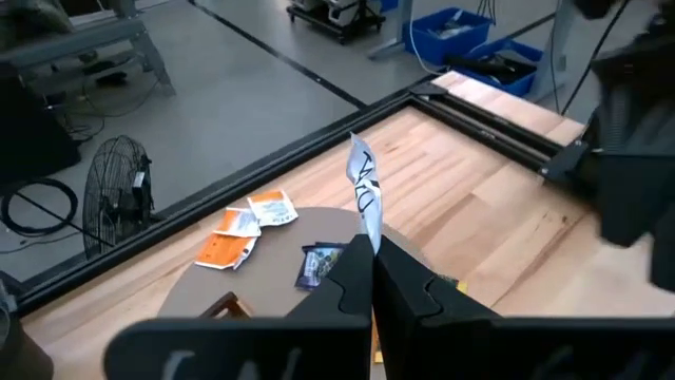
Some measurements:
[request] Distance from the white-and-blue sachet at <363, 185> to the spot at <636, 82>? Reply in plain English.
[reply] Measured point to point, the spot at <636, 82> and the white-and-blue sachet at <363, 185> are 13.1 centimeters apart.
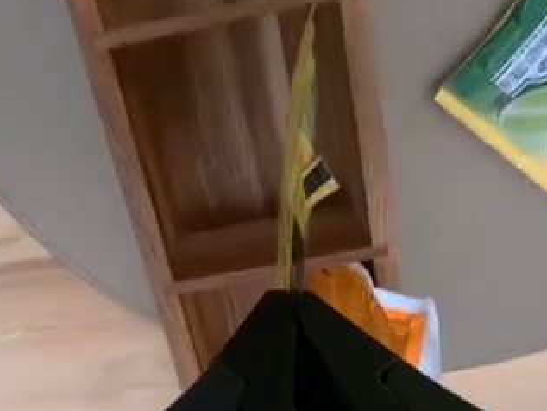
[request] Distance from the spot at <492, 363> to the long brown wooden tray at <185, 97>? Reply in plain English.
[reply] Measured point to point, the long brown wooden tray at <185, 97> and the spot at <492, 363> are 17.8 centimeters apart.
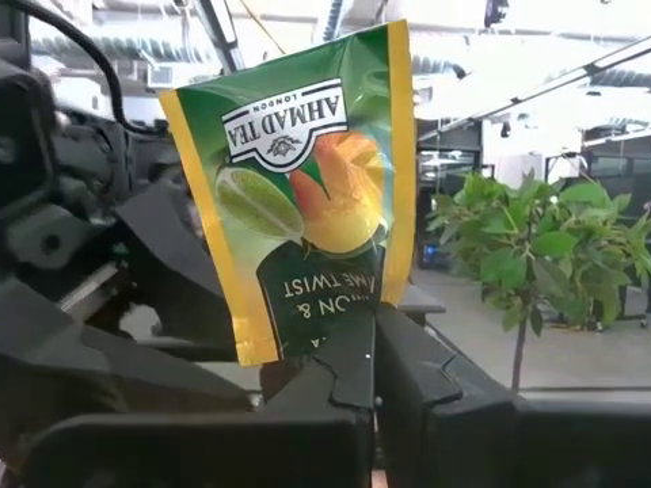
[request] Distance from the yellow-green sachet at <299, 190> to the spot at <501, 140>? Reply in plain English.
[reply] Measured point to point, the spot at <501, 140> and the yellow-green sachet at <299, 190> are 536.8 centimeters apart.
